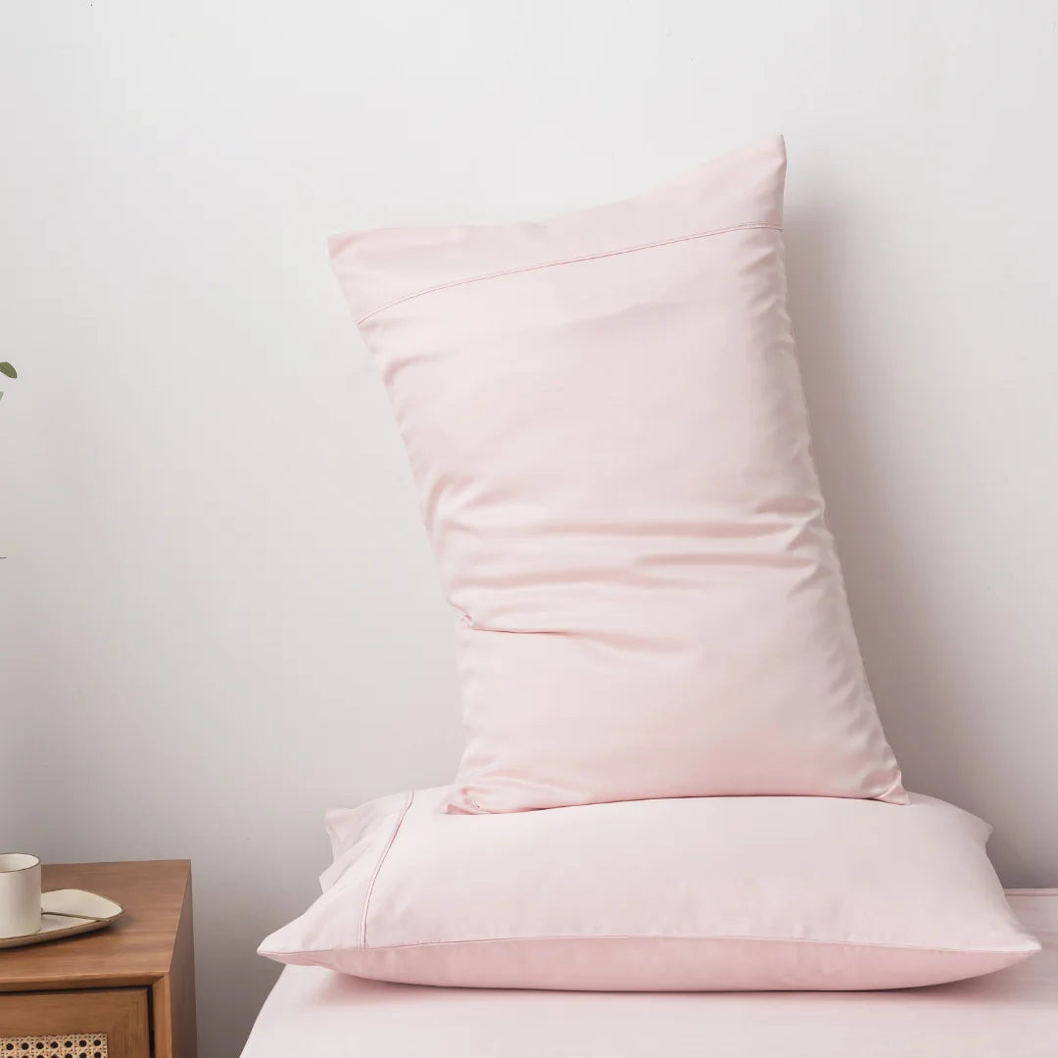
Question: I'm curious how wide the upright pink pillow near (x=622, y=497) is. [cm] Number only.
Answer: 40.4

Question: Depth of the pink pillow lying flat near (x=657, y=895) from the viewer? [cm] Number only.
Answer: 150.7

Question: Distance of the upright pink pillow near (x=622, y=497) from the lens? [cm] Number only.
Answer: 172.5

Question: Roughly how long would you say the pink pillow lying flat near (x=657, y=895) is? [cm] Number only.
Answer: 67.8

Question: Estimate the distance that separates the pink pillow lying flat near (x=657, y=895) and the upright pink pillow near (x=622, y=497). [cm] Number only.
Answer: 42.6

